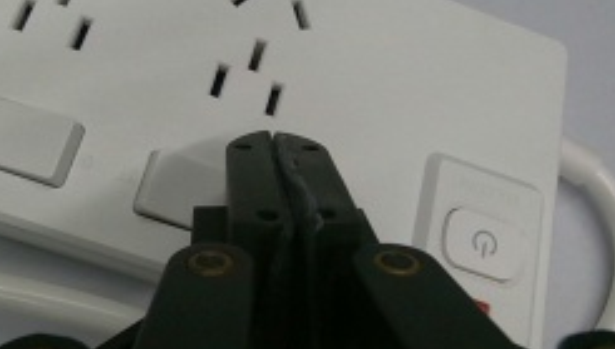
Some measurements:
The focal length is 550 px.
From the look of it, the power button located at (480, 242) is 12.2 cm from the camera.
Of the two, pixel (505, 126) and the strip located at (116, 38), the farther is pixel (505, 126).
A string stretched from the strip located at (116, 38) to the power button located at (480, 242) would measure 8.9 cm.
Comparing how far pixel (264, 94) and pixel (325, 161) are from the camera, the nearer is pixel (325, 161).
